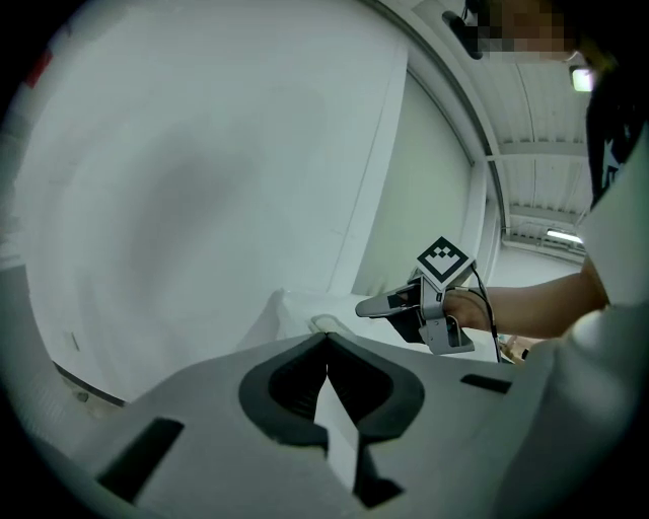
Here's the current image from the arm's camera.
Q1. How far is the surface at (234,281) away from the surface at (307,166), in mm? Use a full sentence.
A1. The surface at (234,281) and the surface at (307,166) sit about 363 millimetres from each other.

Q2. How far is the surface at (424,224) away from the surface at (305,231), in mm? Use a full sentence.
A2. The surface at (424,224) and the surface at (305,231) sit about 895 millimetres from each other.

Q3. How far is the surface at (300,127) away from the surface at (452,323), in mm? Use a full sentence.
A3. The surface at (300,127) and the surface at (452,323) sit about 546 millimetres from each other.

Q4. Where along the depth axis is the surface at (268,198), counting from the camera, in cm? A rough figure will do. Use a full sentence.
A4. The depth of the surface at (268,198) is 36 centimetres.

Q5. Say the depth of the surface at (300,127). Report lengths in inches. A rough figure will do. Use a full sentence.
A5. Along the camera's viewing axis, the surface at (300,127) is 14 inches out.

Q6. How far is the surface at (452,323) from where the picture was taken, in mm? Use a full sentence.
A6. The distance between the lens and the surface at (452,323) is 161 millimetres.

